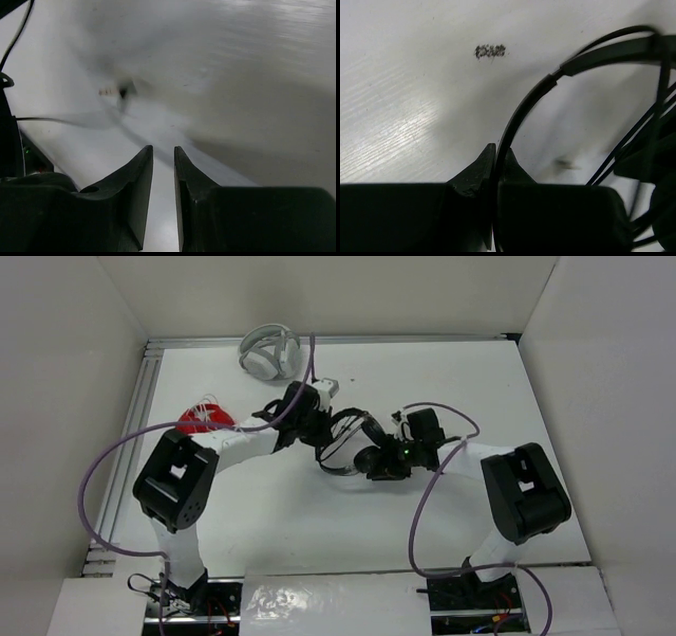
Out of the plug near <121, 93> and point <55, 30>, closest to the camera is the plug near <121, 93>.
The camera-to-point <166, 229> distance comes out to 0.23 metres.
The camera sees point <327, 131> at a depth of 0.09 metres.
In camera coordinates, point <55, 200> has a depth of 0.03 metres.
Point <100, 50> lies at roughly 0.19 metres from the camera.
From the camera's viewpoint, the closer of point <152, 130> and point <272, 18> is point <272, 18>.
